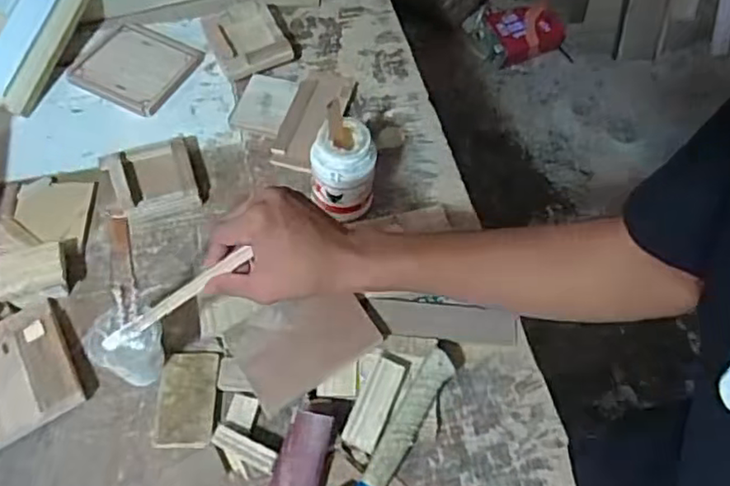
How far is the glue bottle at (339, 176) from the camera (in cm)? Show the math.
Opposite edges: (345, 117), (344, 223)
Physical span ≈ 13.0 cm
Apparent span = √((345 − 344)² + (223 − 117)²) = 106 px
Focal length ≈ 620 px
Distance from the camera = focal length × physical span ÷ apparent span = 620 × 13.0 ÷ 106 = 76.0 cm
